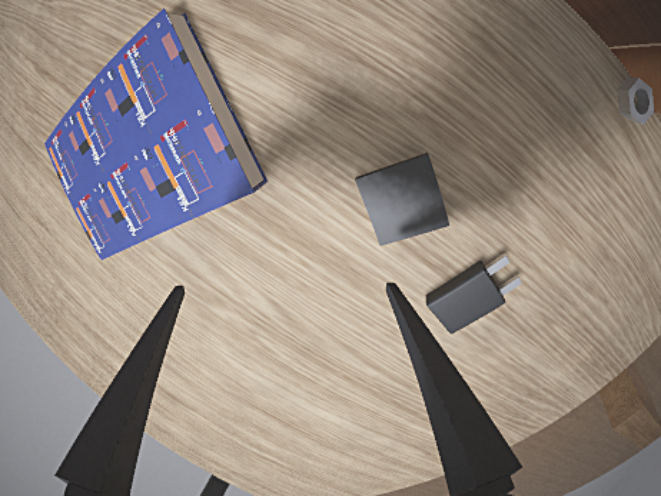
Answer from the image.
Guess how far the book @ column 152, row 140 is from the lens. Report lengths in cm. Number only.
Answer: 17.9
For this image, determine the depth of the plug @ column 469, row 295. Report lengths in cm. Number only.
Answer: 20.1
Between the spot at pixel column 464, row 165 and the spot at pixel column 53, row 223, which is further from where the shot was taken?
Answer: spot at pixel column 53, row 223
Is the spot at pixel column 25, row 202 in front of the nut @ column 624, row 105, as seen from the camera?
Answer: No.
In this picture, how far from the camera is the spot at pixel column 298, row 83? Report lengths in cm. Number only.
Answer: 16.9
What depth would a depth sensor at the camera report for the tile @ column 402, row 199? Report lengths in cm. Number only.
Answer: 18.7
Depth of the spot at pixel column 381, row 236 from the viewer? Report lengths in cm. Number only.
Answer: 20.1
